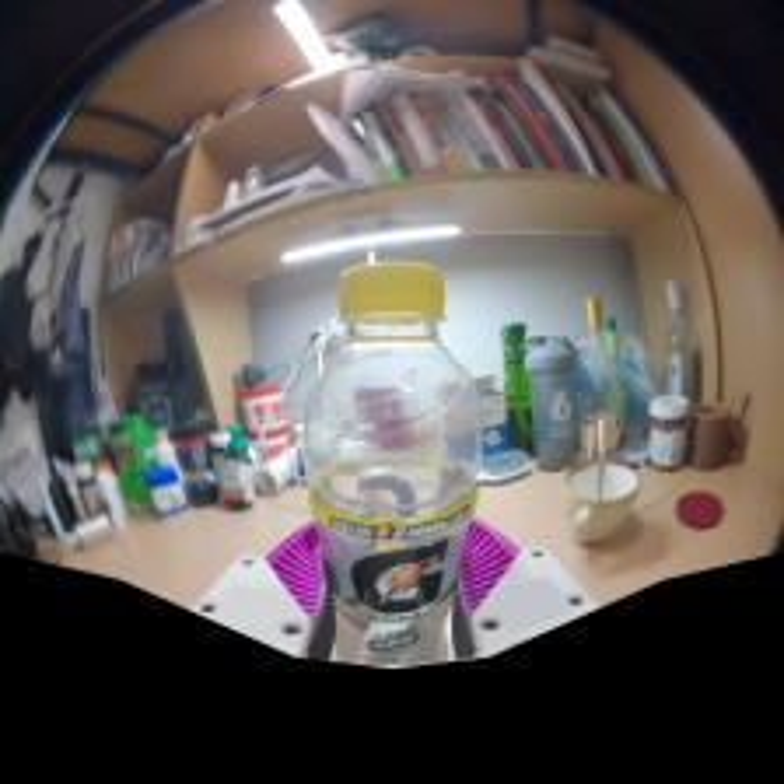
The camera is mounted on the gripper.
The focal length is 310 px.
Suppose the image is cut down the middle and the two halves trade places. Would the green bottle at (516, 379) then sit in the left-hand half?
yes
To correct an aim that landed on the strip light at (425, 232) when the mug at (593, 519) was the target, which way in the image should it move, right or left?
right
If I drag the green bottle at (516, 379) straight toward the yellow cap at (390, 288), which way does it move in the image, left or right?
left
Is the strip light's center x pixel coordinate less than the mug's?
yes
Would the lens need a longer focus distance for the strip light than for the yellow cap at (390, 288)?
yes
